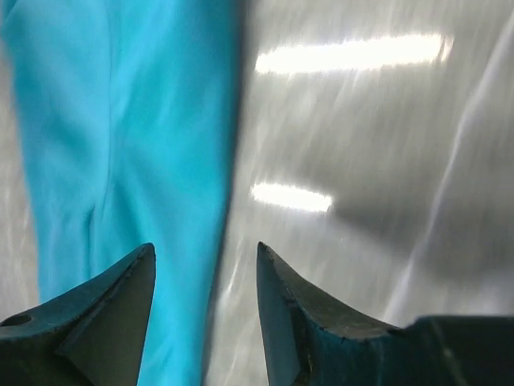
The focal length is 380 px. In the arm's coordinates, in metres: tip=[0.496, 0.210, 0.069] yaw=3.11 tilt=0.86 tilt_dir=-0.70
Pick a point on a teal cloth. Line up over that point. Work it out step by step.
Teal cloth: at (124, 65)
Going straight down, the gripper lands at: (268, 219)
Error right in the image ~ -0.073 m
Error up in the image ~ 0.069 m
Image right, in the arm's axes = (cos(yaw), sin(yaw)) = (cos(3.11), sin(3.11)) = (-1.000, 0.032)
Image up, in the arm's axes = (-sin(yaw), cos(yaw)) = (-0.032, -1.000)
Move = error right * image right + error up * image up = -0.073 * (-1.000, 0.032) + 0.069 * (-0.032, -1.000) = (0.071, -0.071) m
Target = tip + move = (0.496, 0.210) + (0.071, -0.071) = (0.567, 0.139) m
Length of the move = sqrt(0.071**2 + (-0.071)**2) = 0.100 m
Lined up before the move (within 0.02 m)? 0.100 >= 0.02, so no
